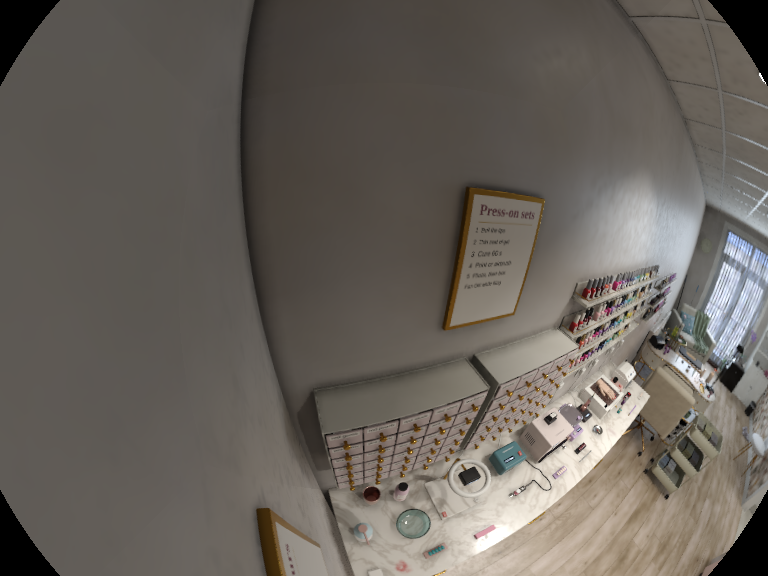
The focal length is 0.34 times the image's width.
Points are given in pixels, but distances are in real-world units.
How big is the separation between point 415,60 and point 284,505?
2.274 feet

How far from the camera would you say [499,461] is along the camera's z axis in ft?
3.063

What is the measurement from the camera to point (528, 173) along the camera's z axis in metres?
0.475

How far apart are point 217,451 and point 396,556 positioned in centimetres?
104.8

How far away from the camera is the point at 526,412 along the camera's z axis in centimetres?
80.0

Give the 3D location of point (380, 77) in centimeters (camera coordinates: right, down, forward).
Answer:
(-0.5, -32.3, 31.0)

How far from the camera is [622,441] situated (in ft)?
5.143

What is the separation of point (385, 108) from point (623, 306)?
4.887ft

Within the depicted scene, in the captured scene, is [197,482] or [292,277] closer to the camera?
[197,482]

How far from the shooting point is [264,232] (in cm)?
37.2

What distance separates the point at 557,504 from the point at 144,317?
2.535m

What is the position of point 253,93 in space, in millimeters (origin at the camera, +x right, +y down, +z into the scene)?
(-186, -277, 266)

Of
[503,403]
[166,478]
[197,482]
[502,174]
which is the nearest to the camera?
[166,478]

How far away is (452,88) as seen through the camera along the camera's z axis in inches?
13.65

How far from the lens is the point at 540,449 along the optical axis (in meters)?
0.951

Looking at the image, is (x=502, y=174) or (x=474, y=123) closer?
(x=474, y=123)

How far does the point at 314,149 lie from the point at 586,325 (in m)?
1.119

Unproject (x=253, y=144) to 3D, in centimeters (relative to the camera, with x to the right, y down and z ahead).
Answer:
(-18.8, -20.7, 30.5)

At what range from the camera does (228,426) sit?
17.0 cm

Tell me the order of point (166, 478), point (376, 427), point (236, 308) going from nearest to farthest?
point (166, 478) → point (236, 308) → point (376, 427)

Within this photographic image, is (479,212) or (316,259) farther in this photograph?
(479,212)

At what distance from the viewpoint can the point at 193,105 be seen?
0.124m

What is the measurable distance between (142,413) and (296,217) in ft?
1.157
